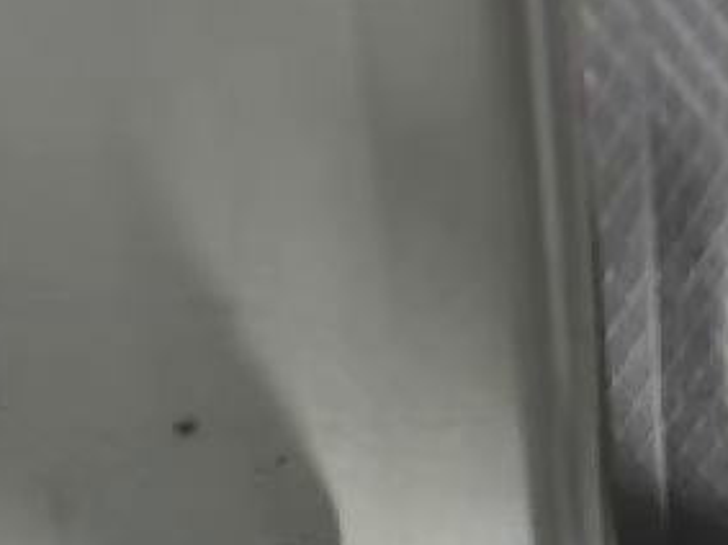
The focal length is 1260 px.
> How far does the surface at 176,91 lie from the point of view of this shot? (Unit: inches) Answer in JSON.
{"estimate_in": 4}
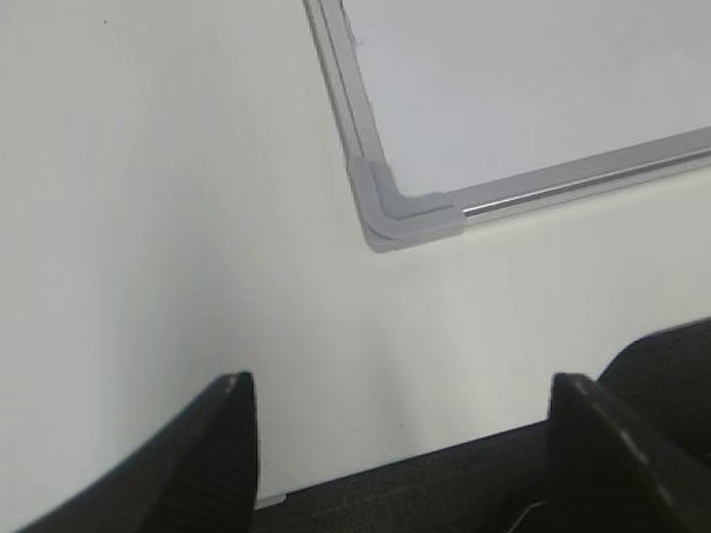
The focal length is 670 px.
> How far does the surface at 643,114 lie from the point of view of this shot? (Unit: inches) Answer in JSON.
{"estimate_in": 13}
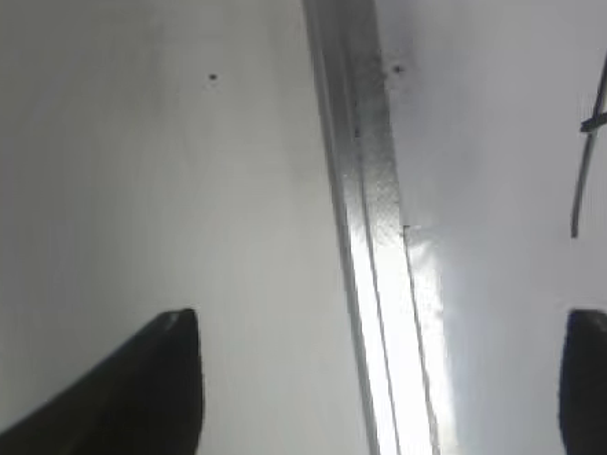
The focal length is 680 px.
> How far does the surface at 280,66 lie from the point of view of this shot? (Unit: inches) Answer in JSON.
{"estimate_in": 8}
